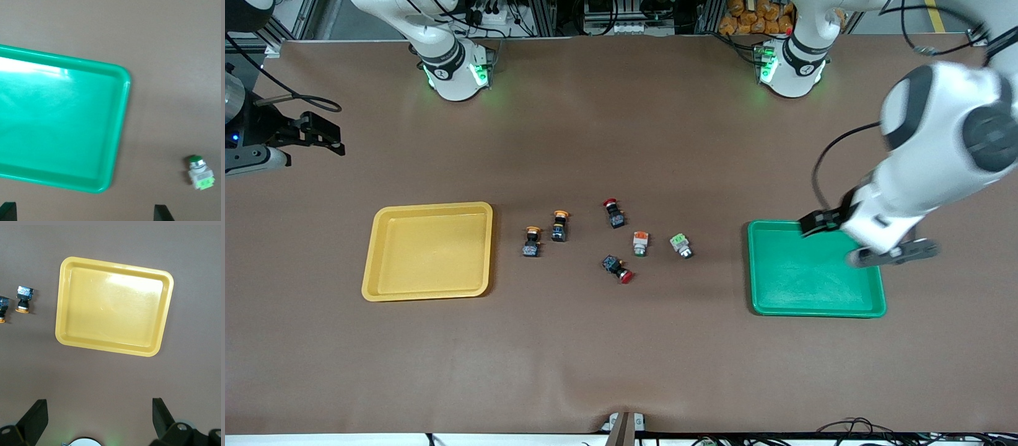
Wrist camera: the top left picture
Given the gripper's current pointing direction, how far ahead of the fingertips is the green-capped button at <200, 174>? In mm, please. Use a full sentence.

The forward distance from the fingertips along the tool axis to the green-capped button at <200, 174> is 290 mm.

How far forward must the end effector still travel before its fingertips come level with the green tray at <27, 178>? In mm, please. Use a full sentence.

Only counting the approach direction, the green tray at <27, 178> is forward of the fingertip plane by 296 mm.

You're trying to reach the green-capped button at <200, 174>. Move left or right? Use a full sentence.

With respect to the fingers, the green-capped button at <200, 174> is located on the right.

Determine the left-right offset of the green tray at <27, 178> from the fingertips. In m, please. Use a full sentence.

The side-to-side move that centers the gripper on the green tray at <27, 178> is 0.136 m left.

